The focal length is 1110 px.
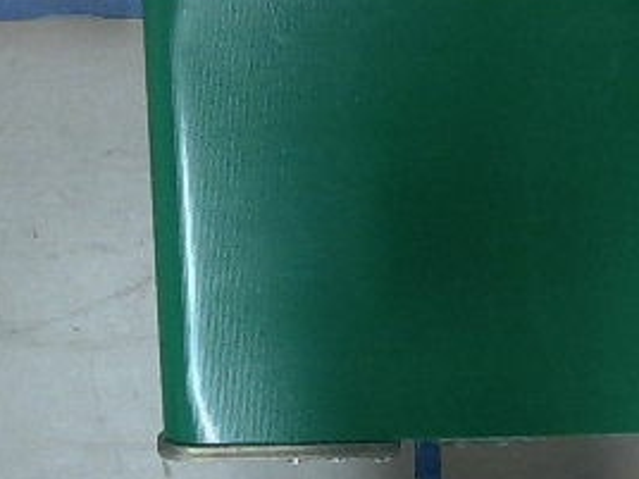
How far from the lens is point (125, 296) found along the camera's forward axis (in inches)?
17.02

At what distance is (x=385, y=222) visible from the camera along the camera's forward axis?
0.356 metres

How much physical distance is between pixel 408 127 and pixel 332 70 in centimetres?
3.0

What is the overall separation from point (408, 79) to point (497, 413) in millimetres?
112

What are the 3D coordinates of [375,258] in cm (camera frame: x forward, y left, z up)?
(35.7, -1.8, -0.6)

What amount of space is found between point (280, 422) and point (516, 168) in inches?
4.44

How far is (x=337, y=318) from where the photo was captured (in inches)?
14.12

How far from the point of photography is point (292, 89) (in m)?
0.351

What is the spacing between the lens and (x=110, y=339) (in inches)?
17.11

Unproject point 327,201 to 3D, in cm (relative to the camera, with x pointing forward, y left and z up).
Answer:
(35.5, -0.3, 1.2)

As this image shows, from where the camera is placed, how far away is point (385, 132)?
353 mm

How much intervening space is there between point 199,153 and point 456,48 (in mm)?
88

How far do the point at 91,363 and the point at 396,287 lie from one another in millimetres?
143

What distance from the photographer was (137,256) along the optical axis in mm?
430

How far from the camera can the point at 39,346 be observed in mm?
435

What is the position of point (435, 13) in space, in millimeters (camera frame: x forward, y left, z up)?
(347, -36, 71)

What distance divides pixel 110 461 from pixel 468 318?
168 mm

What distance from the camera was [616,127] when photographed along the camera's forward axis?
0.353 metres
